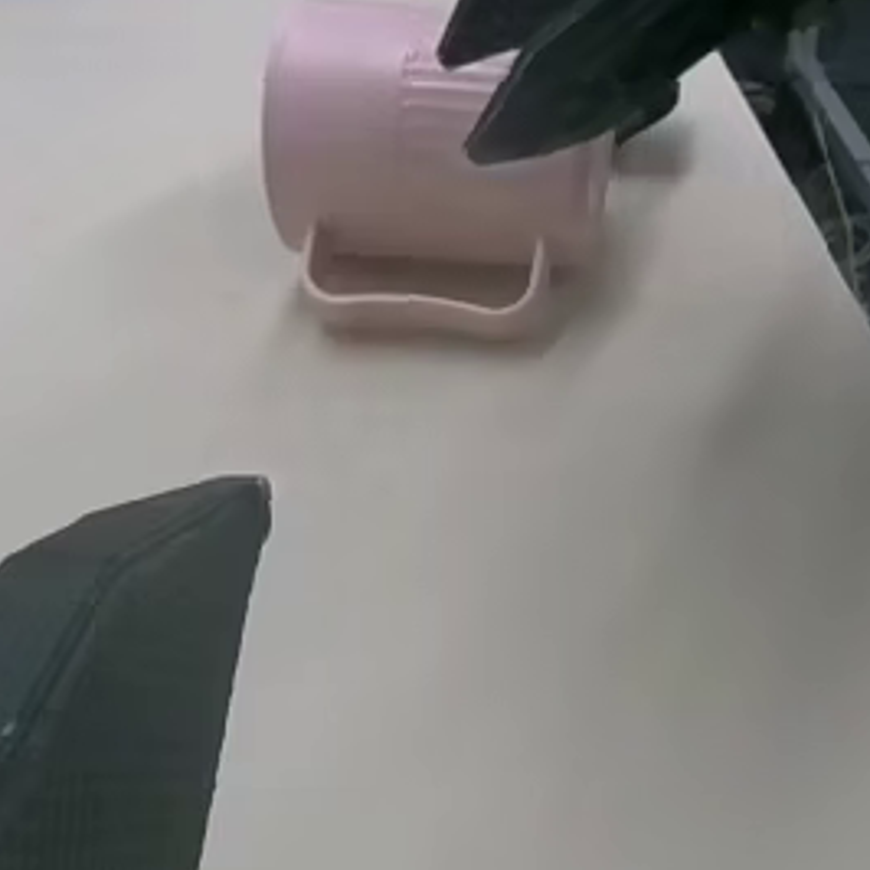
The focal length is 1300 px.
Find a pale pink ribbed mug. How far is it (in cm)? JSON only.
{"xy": [367, 122], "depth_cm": 38.8}
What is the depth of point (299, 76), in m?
0.390
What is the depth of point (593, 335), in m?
0.408
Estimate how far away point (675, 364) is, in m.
0.398
